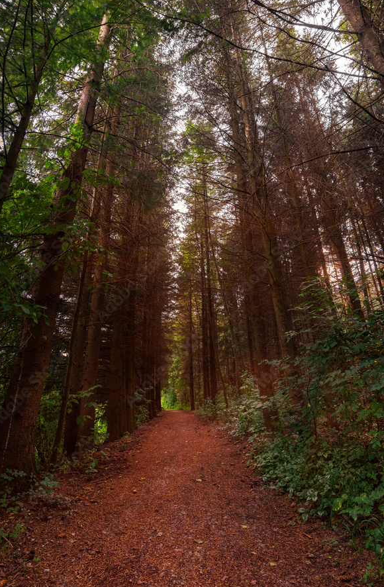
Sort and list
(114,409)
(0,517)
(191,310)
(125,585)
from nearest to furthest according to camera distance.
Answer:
1. (125,585)
2. (0,517)
3. (114,409)
4. (191,310)

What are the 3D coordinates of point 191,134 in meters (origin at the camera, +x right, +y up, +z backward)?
(-0.03, 4.09, -6.88)

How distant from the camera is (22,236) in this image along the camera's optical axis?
3.48 metres

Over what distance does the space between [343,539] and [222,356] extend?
18.4 meters

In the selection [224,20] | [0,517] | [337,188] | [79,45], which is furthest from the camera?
[337,188]

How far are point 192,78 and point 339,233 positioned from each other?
17.7 feet

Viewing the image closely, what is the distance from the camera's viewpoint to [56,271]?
4.63 m

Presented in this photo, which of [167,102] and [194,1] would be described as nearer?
[194,1]

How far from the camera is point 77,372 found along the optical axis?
691cm

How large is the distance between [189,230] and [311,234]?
7.13 metres

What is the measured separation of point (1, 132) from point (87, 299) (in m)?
5.46

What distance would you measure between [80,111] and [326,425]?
775 cm

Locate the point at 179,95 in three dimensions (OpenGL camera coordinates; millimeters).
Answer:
(-343, 5497, -7357)

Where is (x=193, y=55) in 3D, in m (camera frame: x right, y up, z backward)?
(0.03, 3.93, -4.37)

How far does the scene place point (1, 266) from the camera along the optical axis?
222 centimetres

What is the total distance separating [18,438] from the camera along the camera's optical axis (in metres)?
3.97

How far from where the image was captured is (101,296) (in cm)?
840

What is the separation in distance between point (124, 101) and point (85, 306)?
5.85 m

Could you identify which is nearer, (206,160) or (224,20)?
(224,20)

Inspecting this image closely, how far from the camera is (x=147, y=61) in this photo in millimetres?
6689

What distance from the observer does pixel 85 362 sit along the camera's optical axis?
25.3ft

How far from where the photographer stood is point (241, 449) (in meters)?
6.91

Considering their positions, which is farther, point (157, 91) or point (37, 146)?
point (157, 91)
